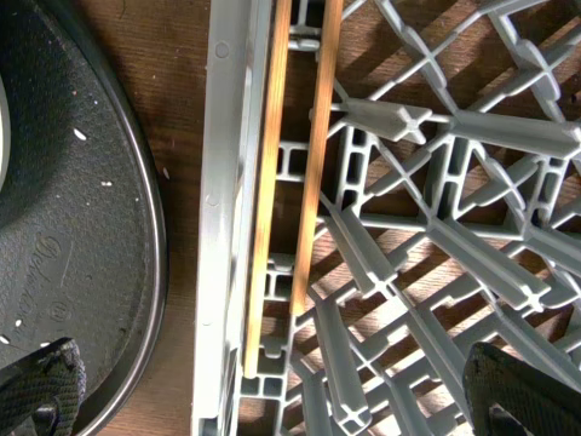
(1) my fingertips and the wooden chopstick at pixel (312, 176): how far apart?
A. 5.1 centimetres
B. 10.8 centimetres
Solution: B
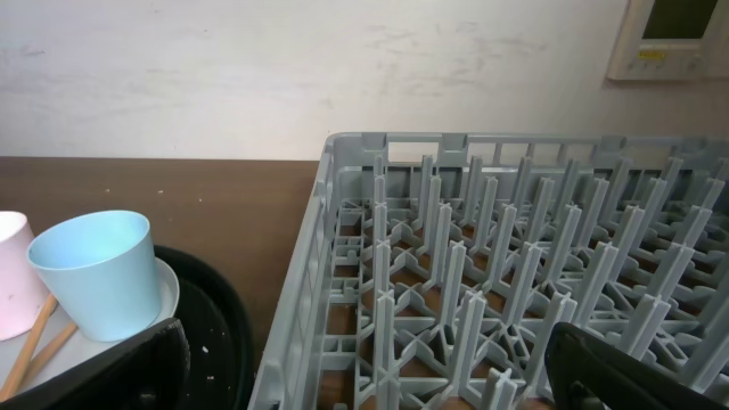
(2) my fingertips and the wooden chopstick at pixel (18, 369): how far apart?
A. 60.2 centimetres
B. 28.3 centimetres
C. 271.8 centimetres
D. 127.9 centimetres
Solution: B
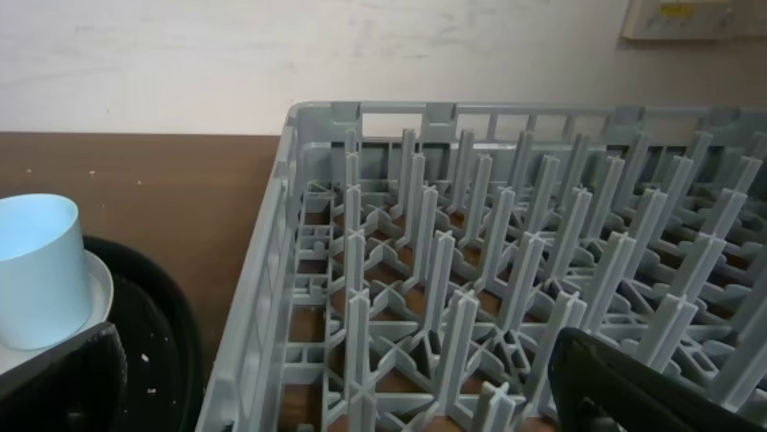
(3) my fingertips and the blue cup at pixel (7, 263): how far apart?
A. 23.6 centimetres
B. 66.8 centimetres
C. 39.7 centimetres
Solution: A
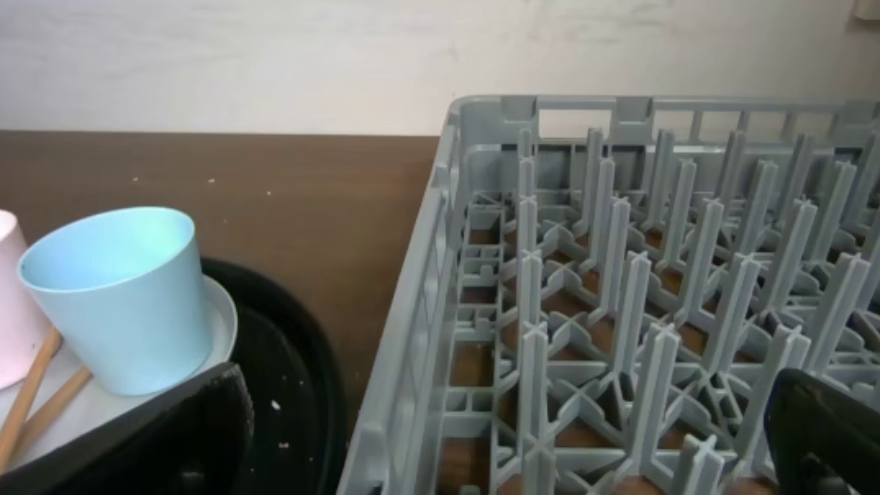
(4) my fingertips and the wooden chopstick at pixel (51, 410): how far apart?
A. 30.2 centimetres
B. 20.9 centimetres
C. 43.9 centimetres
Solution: A
